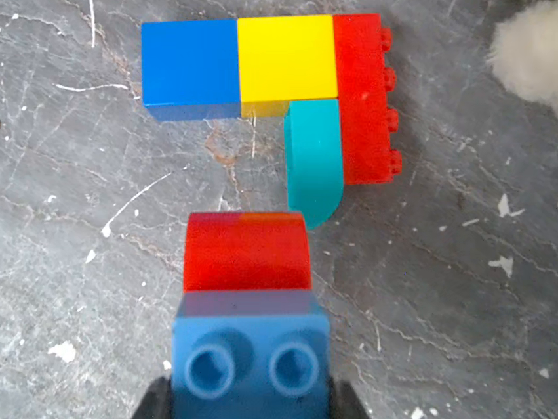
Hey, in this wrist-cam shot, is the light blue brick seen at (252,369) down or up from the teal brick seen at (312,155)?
down

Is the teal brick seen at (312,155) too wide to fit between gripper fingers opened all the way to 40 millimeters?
no

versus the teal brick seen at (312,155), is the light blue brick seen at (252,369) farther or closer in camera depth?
closer

